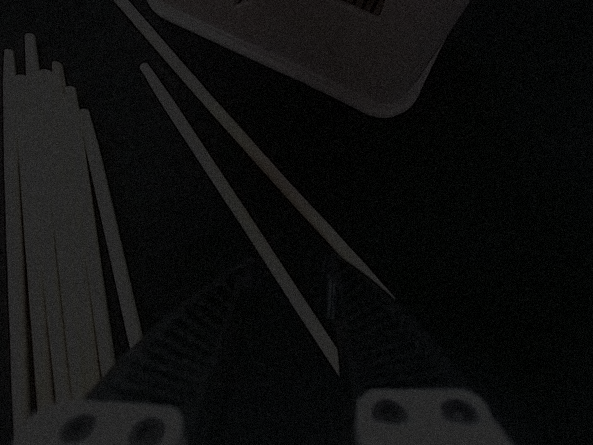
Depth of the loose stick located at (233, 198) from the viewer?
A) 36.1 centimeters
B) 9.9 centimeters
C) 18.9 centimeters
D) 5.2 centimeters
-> C) 18.9 centimeters
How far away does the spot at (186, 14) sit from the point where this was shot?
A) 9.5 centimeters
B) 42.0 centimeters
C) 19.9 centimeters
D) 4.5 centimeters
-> C) 19.9 centimeters
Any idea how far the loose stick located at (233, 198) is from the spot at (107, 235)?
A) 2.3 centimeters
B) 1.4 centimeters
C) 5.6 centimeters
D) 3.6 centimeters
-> C) 5.6 centimeters
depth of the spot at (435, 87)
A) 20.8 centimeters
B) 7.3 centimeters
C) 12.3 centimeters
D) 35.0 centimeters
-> A) 20.8 centimeters
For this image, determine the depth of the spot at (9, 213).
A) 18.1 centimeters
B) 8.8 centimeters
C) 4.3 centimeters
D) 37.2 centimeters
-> A) 18.1 centimeters
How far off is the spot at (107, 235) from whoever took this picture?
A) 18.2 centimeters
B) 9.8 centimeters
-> A) 18.2 centimeters
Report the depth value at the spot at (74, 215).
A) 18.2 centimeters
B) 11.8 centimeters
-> A) 18.2 centimeters
